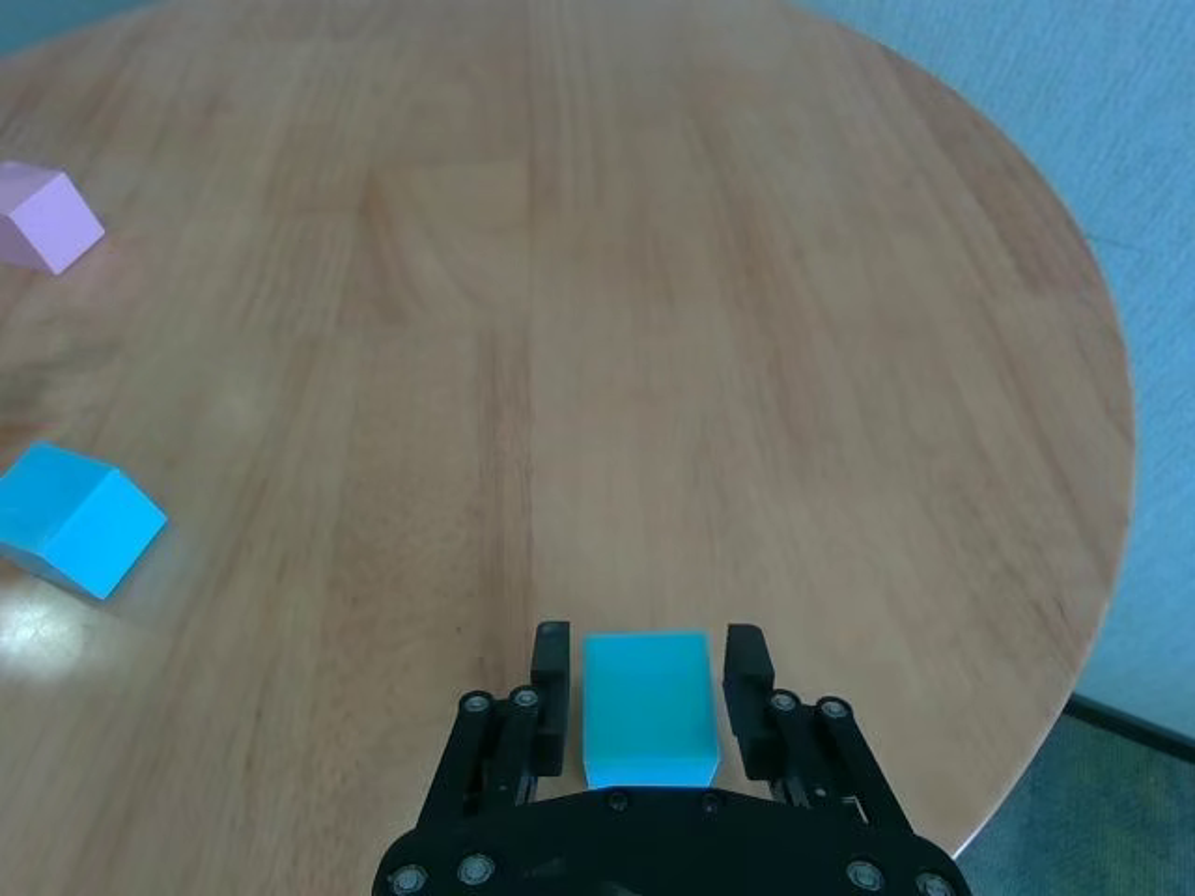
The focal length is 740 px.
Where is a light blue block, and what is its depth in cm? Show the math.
Pixel: (77, 521)
Edges: (37, 574), (105, 464)
Apparent size = √((105 − 37)² + (574 − 464)²) = 129 px
Actual size ≈ 3.6 cm
Distance from the camera = focal length × actual size ÷ apparent size = 740 × 3.6 ÷ 129 = 20.7 cm
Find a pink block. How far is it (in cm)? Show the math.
Pixel: (47, 223)
Edges: (52, 170), (52, 271)
Apparent size = 271 − 170 = 101 px
Actual size ≈ 4.0 cm
Distance from the camera = focal length × actual size ÷ apparent size = 740 × 4.0 ÷ 101 = 29.3 cm
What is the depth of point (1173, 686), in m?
0.80
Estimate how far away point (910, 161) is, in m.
0.34
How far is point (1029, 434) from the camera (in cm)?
24.7
